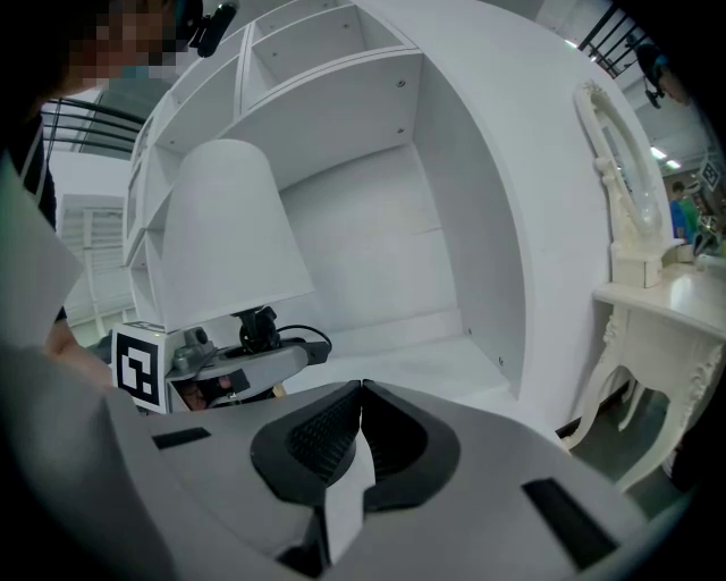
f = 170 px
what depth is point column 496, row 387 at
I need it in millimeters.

Maybe 196 mm.

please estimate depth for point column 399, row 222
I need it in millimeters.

The depth is 381 mm.

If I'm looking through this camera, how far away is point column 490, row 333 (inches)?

It's 9.5 in away.

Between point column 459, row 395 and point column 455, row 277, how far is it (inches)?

Looks like 9.9 in.

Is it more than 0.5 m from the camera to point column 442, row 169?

no

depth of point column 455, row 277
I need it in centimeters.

Point column 455, row 277 sits about 36.7 cm away.

